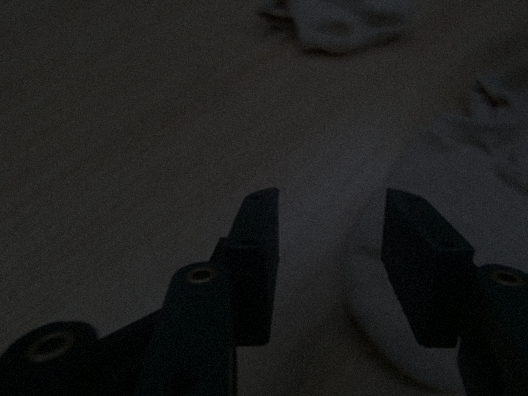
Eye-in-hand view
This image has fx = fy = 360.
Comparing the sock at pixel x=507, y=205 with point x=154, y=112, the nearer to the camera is the sock at pixel x=507, y=205.
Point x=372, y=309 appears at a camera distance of 13.1 centimeters.
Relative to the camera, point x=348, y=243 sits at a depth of 15.0 centimeters.
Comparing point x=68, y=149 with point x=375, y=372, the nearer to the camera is point x=375, y=372.
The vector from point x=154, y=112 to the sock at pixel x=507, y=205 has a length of 18.7 centimeters.
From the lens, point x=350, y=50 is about 21.6 centimeters away.
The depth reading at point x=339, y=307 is 13.5 centimeters.
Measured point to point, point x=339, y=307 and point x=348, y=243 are 2.8 centimeters apart.
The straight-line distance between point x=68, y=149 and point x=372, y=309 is 17.6 centimeters.
